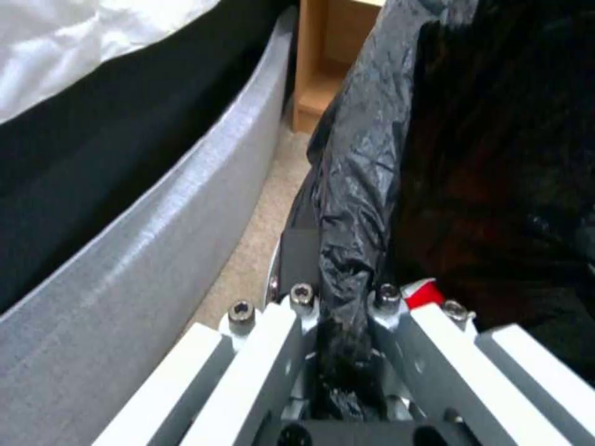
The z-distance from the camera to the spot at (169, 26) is 12.9 inches.
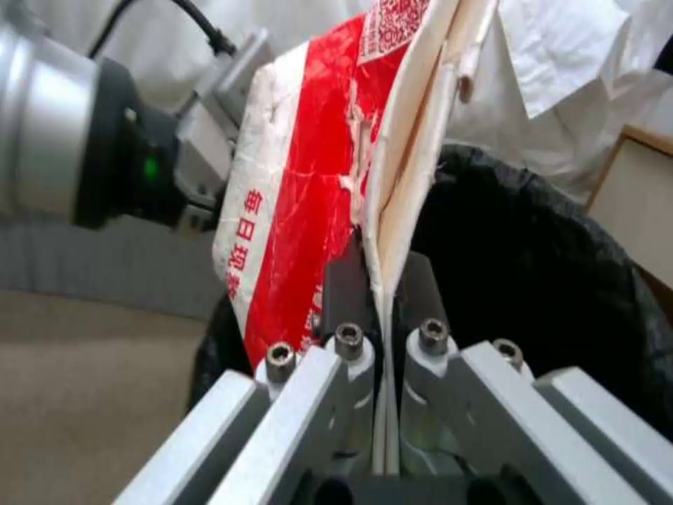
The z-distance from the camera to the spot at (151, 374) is 22.7 inches.
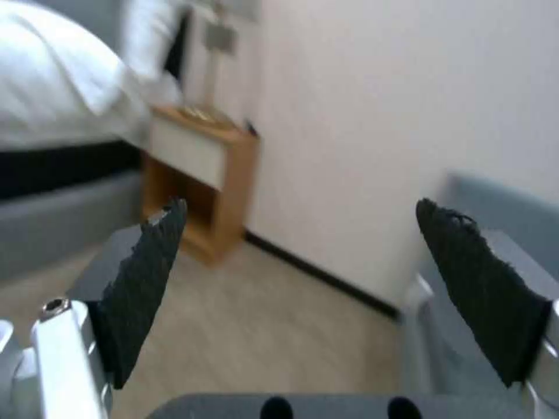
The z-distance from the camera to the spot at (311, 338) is 42.2 inches.
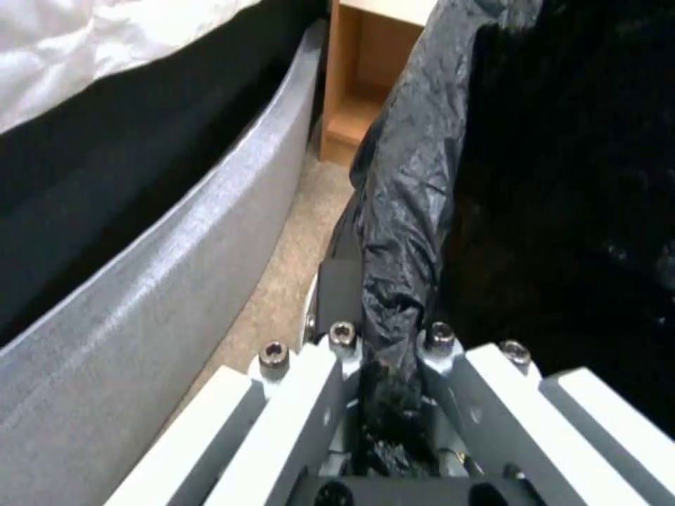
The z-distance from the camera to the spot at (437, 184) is 4.6 inches.
